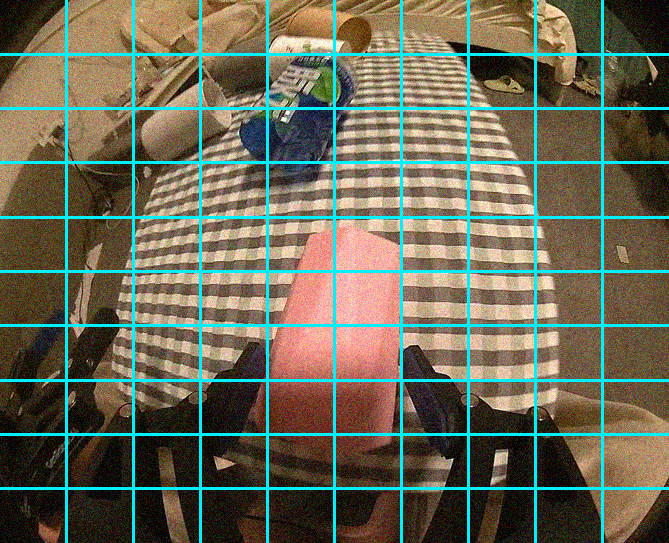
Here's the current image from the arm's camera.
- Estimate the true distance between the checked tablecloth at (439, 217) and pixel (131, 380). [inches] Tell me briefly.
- Close to 11.7 inches.
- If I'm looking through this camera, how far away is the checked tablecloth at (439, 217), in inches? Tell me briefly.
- About 6.3 inches.
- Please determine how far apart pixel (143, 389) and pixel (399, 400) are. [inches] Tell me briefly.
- 8.4 inches
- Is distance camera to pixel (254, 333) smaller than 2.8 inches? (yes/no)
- no
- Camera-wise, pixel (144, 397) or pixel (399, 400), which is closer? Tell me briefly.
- The closer one is pixel (399, 400).
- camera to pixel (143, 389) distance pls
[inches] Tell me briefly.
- Its depth is about 6.7 inches.
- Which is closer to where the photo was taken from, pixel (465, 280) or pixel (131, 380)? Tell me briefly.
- Pixel (465, 280) is closer.
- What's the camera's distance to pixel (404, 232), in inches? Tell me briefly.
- Depth: 6.4 inches.
